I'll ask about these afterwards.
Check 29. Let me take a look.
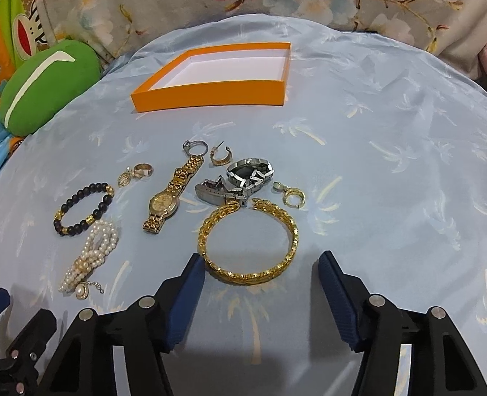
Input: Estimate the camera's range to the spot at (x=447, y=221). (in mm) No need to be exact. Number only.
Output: 119
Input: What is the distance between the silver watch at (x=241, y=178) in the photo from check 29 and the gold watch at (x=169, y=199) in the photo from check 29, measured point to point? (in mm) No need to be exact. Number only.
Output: 54
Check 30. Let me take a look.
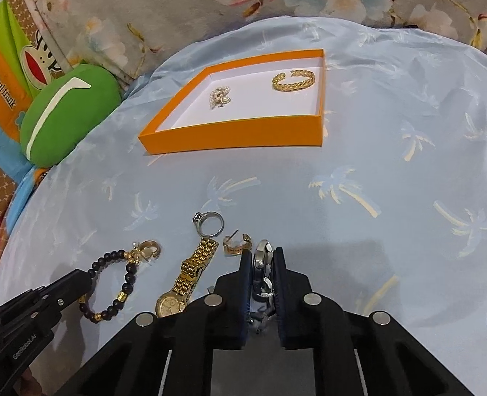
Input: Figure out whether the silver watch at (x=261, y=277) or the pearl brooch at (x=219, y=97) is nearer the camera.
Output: silver watch
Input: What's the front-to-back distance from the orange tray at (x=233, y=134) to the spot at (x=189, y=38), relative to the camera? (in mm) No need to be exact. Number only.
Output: 223
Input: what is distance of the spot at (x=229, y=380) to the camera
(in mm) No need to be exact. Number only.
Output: 89
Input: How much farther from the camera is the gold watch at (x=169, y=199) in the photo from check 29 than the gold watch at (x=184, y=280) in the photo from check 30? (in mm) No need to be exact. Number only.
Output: 24
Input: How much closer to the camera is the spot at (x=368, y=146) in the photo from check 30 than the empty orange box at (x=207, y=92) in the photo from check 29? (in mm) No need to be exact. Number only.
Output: 75
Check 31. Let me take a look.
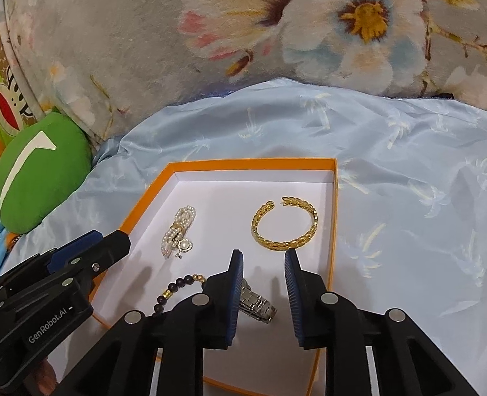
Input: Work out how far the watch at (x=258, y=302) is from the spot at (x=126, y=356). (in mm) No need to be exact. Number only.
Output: 103
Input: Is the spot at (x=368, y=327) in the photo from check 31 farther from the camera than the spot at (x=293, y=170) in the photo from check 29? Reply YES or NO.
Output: NO
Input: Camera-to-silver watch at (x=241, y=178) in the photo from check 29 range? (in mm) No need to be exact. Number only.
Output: 154
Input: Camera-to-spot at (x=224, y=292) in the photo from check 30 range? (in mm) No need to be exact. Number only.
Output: 86
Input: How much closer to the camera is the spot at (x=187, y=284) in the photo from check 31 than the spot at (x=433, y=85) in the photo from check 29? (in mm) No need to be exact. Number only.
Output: 91
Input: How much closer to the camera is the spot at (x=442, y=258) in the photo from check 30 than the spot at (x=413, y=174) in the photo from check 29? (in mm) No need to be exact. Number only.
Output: 64
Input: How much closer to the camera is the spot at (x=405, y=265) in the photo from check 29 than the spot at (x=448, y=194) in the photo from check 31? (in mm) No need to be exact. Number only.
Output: 47
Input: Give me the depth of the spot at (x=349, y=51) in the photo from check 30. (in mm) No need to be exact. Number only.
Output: 267
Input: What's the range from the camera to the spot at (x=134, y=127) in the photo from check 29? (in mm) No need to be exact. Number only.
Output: 251
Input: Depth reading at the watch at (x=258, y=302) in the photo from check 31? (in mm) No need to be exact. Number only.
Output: 137
